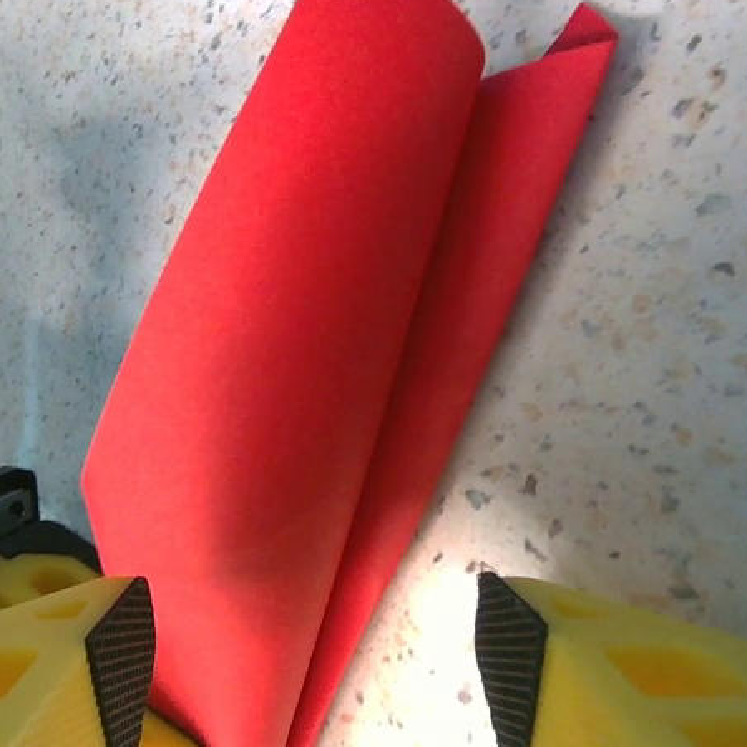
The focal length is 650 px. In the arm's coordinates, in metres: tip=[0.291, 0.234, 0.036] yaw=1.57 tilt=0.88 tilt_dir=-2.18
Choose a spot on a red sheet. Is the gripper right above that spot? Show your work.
Red sheet: at (297, 379)
Spot straight below the gripper: (434, 564)
Error right in the image ≈ 0.000 m
Error up in the image ≈ 0.033 m
Image right, in the arm's axes = (cos(yaw), sin(yaw)) = (cos(1.57), sin(1.57)) = (0.001, 1.000)
Image up, in the arm's axes = (-sin(yaw), cos(yaw)) = (-1.000, 0.001)
Move = error right * image right + error up * image up = 0.000 * (0.001, 1.000) + 0.033 * (-1.000, 0.001) = (-0.033, 0.000) m
Goal = tip + move = (0.291, 0.234) + (-0.033, 0.000) = (0.258, 0.234) m
Distance to move = sqrt((-0.033)^2 + 0.000^2) = 0.033 m
Lined up (within 0.02 m)? 0.033 >= 0.02, so no
